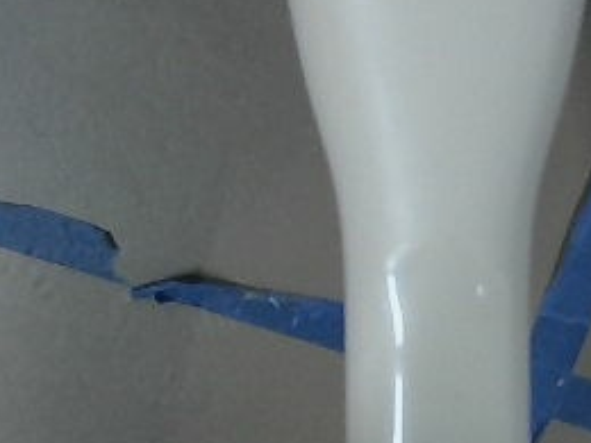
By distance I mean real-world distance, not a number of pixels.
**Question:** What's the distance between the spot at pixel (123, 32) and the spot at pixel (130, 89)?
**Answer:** 10 mm

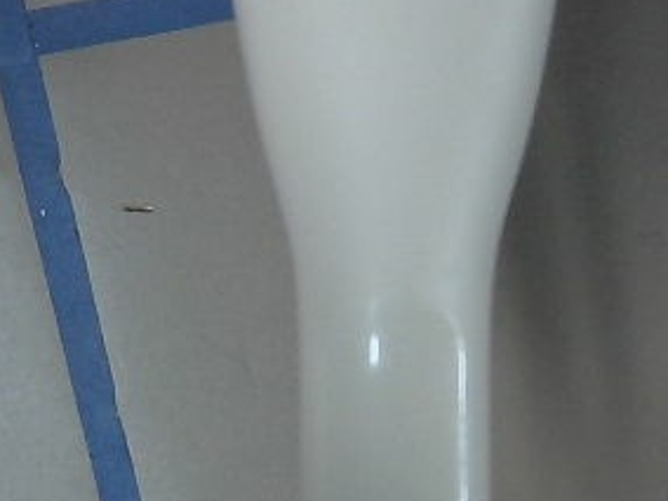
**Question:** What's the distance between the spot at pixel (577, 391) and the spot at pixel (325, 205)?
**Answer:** 165 mm

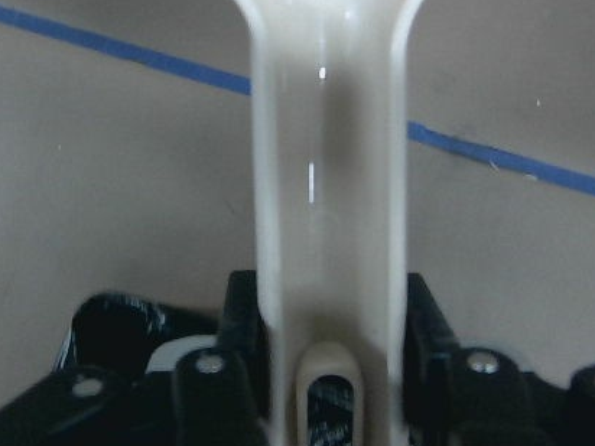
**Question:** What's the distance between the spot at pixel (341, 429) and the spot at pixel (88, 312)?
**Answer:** 227 mm

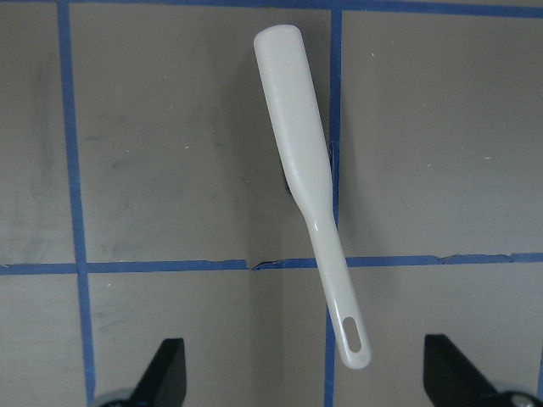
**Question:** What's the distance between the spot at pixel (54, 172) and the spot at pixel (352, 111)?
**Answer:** 277 mm

